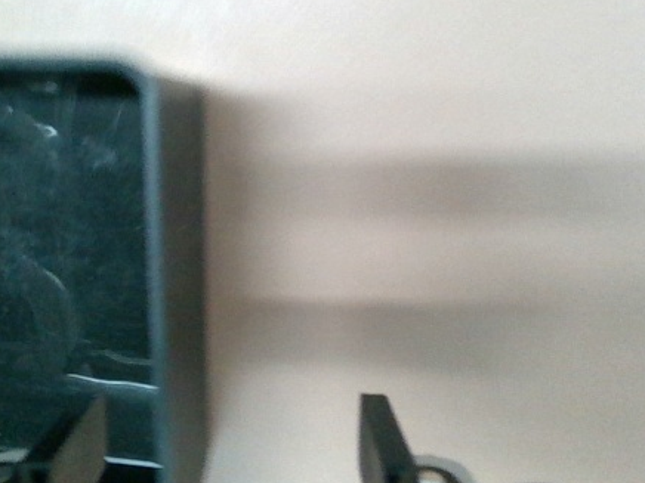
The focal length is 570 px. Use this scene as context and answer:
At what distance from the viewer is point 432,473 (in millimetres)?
116

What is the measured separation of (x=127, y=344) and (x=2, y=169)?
11.2cm

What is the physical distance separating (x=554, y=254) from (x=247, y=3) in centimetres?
18.7

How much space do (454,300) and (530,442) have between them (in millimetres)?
88

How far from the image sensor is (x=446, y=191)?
278mm

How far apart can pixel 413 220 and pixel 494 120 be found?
0.196 ft

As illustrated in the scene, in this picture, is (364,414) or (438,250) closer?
(364,414)

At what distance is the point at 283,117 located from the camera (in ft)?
0.891

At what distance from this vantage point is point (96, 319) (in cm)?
29.8

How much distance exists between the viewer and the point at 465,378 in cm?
30.3

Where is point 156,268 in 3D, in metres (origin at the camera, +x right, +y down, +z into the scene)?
(-0.060, 0.009, 0.202)

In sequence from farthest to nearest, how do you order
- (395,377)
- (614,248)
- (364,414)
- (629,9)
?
(395,377), (614,248), (629,9), (364,414)

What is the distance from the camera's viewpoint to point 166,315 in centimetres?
21.1

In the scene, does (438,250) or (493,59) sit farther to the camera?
(438,250)

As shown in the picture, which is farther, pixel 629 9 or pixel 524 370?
pixel 524 370

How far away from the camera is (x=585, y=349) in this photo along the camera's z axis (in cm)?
29.6

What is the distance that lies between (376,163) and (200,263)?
0.098m

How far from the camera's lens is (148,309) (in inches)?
11.62

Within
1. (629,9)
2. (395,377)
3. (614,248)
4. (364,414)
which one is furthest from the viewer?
(395,377)

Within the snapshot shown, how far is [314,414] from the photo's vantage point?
1.033 ft

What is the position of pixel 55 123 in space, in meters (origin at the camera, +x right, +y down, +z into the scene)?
(-0.132, -0.058, 0.270)

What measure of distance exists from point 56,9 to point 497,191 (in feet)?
0.753

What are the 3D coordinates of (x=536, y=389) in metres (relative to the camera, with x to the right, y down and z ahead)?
(0.108, 0.075, 0.303)
